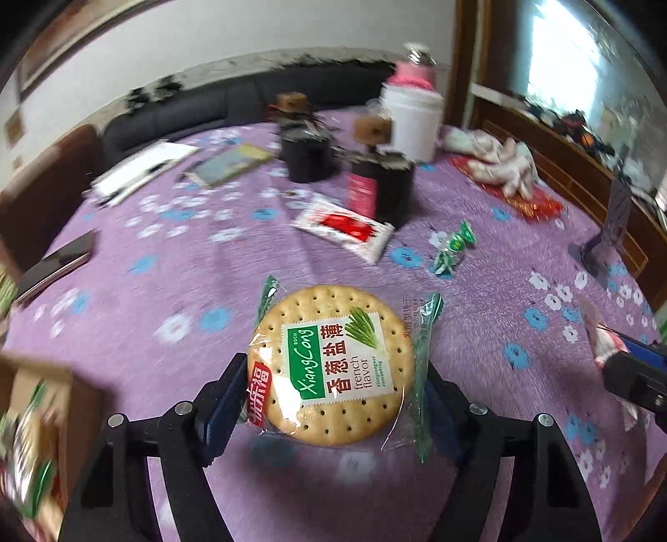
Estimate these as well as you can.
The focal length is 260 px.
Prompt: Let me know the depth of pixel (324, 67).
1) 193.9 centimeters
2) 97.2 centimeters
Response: 2

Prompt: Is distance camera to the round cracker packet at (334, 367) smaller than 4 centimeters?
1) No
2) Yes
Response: 1

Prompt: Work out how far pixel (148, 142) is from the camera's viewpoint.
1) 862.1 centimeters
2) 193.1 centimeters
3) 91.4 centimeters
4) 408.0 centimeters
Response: 3

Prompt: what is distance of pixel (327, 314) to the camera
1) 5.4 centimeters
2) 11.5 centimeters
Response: 2

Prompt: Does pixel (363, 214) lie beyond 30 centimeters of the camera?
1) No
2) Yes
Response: 1

